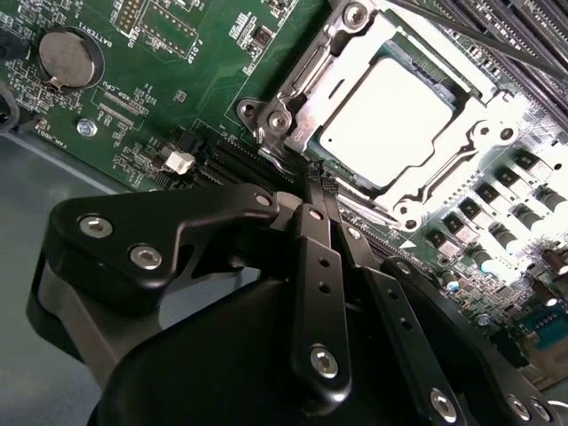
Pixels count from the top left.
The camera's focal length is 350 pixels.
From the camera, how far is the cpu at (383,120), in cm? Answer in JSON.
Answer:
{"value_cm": 13.8}
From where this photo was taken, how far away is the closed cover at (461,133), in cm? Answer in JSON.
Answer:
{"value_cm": 14.1}
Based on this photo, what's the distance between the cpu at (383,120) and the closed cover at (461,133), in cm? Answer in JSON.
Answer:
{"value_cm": 3.3}
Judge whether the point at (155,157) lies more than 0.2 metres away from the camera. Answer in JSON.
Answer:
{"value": false}
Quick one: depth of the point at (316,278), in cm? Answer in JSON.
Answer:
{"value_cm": 8.5}
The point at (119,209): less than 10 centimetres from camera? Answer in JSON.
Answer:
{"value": true}
